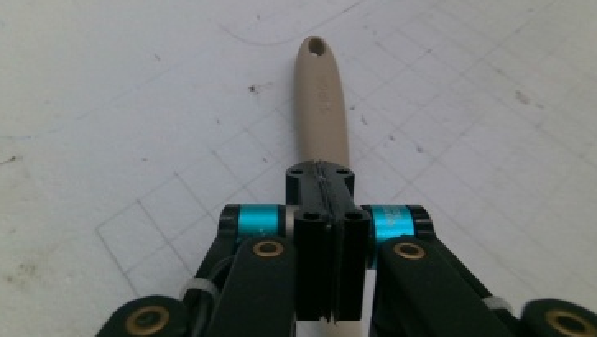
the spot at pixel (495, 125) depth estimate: 0.19 metres.
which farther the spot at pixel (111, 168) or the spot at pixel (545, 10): The spot at pixel (545, 10).
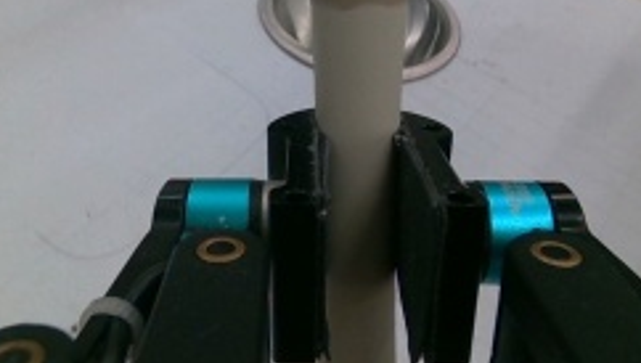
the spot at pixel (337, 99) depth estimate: 0.09 metres.
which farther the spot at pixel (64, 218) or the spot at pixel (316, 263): The spot at pixel (64, 218).
